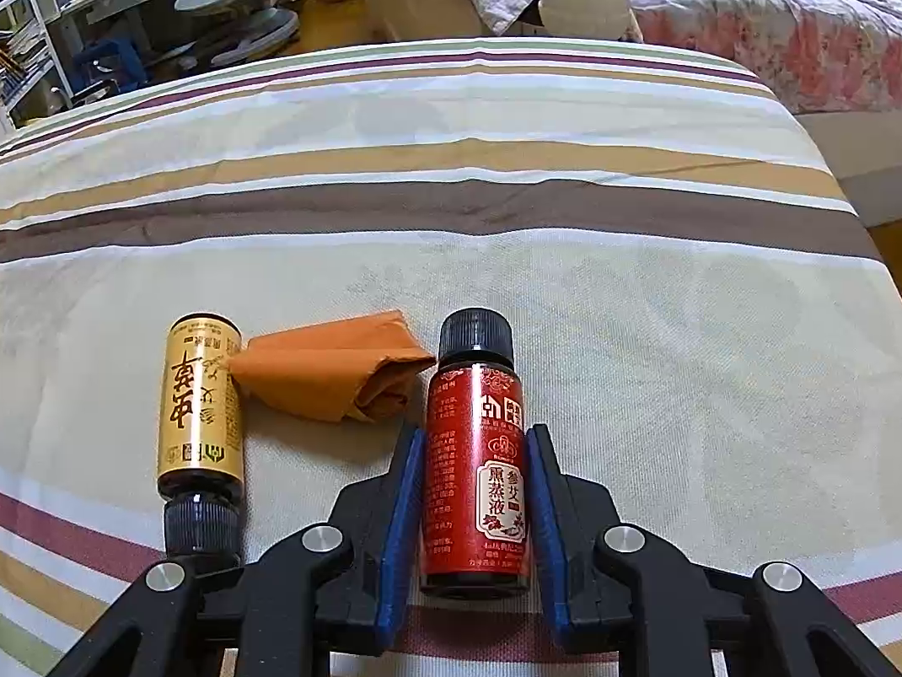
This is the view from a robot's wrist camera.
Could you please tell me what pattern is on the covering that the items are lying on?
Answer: Coloured stripes
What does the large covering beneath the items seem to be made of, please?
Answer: Woven fabric
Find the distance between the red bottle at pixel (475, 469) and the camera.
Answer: 10.5 cm
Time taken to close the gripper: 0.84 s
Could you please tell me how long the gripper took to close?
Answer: 0.84 s
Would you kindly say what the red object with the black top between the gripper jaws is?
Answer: It is a small bottle with a red label and a black cap.
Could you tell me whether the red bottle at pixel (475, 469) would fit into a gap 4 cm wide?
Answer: yep
